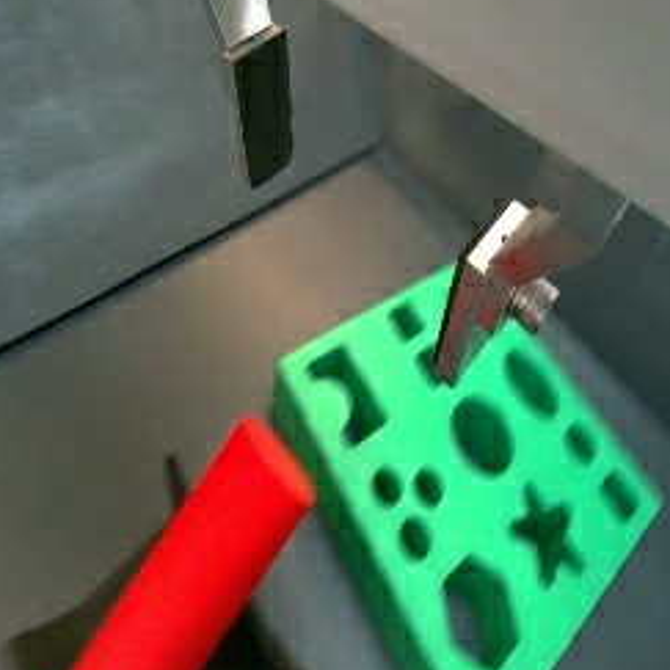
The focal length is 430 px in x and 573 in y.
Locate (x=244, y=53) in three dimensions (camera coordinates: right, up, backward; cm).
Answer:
(-2.9, 6.8, -13.7)

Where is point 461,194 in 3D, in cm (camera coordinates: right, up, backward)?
(15.7, 13.1, -53.3)

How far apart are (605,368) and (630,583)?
0.179 metres

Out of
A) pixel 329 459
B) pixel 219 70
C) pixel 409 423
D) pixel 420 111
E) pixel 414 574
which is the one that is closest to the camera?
pixel 414 574

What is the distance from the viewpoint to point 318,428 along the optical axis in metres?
0.313

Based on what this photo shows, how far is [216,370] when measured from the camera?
373mm

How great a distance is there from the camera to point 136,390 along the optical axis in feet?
1.142

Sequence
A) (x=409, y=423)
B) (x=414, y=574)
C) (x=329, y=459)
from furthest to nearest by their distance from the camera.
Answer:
(x=409, y=423) > (x=329, y=459) > (x=414, y=574)

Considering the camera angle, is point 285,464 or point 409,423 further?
point 409,423

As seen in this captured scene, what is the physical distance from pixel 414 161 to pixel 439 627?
43.0 cm

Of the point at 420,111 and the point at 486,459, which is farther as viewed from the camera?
the point at 420,111

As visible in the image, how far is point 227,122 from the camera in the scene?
0.447 metres

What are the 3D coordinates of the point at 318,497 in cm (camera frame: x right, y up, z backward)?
(-1.3, -9.4, -33.2)

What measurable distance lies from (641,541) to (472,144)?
0.352 m

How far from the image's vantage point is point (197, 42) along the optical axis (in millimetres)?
426

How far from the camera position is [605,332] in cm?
47.0

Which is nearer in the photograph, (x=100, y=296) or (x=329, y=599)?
(x=329, y=599)

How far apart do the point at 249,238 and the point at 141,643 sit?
0.316 m

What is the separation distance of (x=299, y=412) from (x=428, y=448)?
100mm

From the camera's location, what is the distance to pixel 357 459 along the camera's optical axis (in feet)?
1.010

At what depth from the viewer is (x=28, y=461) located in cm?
30.4

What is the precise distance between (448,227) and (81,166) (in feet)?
1.315

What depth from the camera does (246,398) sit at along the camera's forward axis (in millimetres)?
367
